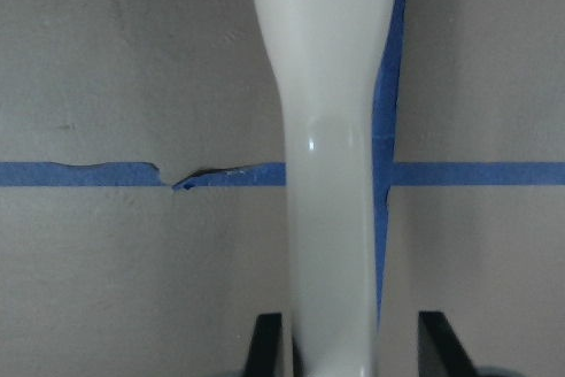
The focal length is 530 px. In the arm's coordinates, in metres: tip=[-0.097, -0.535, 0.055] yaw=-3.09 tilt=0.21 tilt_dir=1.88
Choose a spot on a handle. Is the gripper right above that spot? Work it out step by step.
Handle: pixel (329, 174)
Going straight down, the gripper lands at: (349, 344)
Gap right in the picture: about -0.006 m
Gap up in the picture: about 0.058 m
Picture right, in the arm's axes = (cos(yaw), sin(yaw)) = (cos(-3.09), sin(-3.09)) = (-0.999, -0.052)
Picture up, in the arm's axes = (-sin(yaw), cos(yaw)) = (0.052, -0.999)
Move = gap right * picture right + gap up * picture up = -0.006 * (-0.999, -0.052) + 0.058 * (0.052, -0.999) = (0.009, -0.058) m
New position = tip + move = (-0.097, -0.535) + (0.009, -0.058) = (-0.088, -0.593) m
Distance to move = sqrt(0.009^2 + (-0.058)^2) = 0.059 m
Lined up (within 0.02 m)? 0.059 >= 0.02, so no
